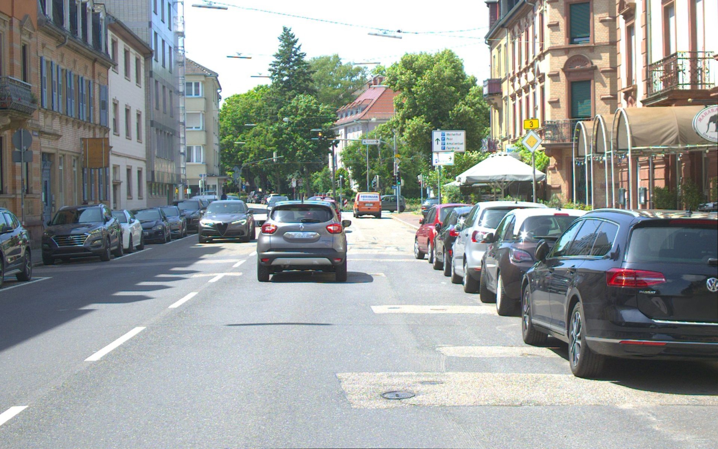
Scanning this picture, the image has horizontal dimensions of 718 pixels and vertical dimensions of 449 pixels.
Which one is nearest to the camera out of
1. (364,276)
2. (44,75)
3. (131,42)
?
(364,276)

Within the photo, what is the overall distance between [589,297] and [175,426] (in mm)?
3549

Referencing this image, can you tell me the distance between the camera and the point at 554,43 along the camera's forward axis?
5857 cm

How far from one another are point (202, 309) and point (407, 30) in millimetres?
31379

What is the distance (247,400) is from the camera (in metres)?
9.82

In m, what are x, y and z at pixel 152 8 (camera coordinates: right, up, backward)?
(-11.50, 11.81, -72.02)

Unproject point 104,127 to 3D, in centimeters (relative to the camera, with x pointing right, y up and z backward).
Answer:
(-1098, 401, -5583)

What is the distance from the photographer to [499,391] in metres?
10.3

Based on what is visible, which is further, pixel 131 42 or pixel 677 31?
pixel 131 42

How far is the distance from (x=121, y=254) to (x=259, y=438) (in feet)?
94.8

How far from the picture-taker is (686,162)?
36.0m

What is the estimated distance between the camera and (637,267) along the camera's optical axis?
10.2 metres

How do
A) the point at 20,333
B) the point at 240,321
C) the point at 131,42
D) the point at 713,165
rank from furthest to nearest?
the point at 131,42 > the point at 713,165 > the point at 240,321 > the point at 20,333

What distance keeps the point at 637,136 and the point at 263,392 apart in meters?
22.2

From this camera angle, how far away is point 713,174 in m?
33.4

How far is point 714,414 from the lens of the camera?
9.55m

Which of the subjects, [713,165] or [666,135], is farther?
[713,165]

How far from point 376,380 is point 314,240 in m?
13.0

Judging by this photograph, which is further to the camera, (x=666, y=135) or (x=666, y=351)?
(x=666, y=135)

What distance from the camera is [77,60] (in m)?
50.6

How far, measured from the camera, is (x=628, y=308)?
10204mm

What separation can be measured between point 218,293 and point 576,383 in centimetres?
1117

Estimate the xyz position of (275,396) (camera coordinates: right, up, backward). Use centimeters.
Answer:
(-63, -136, -998)
